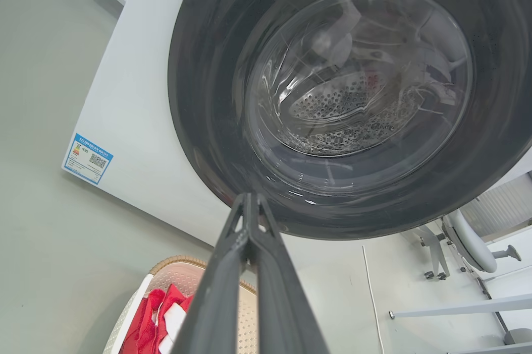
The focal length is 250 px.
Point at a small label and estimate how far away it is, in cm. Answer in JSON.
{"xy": [88, 159], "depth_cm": 43.1}
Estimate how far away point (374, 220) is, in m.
0.411
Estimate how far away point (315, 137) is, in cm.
41.0
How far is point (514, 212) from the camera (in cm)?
150.6
